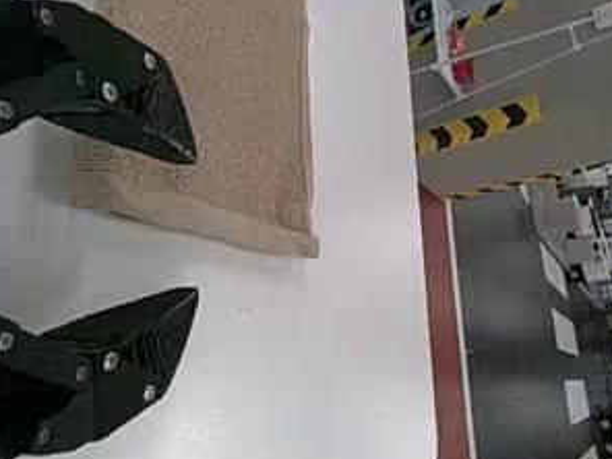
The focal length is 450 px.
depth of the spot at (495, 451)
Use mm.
About 2999 mm
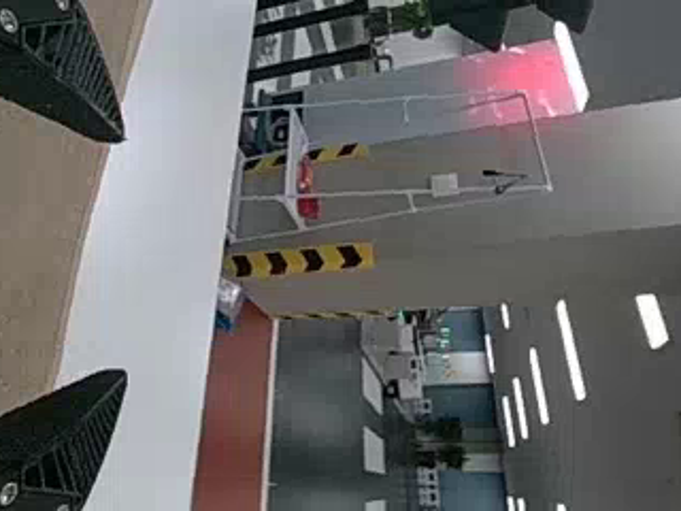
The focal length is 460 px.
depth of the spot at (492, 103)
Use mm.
About 2444 mm
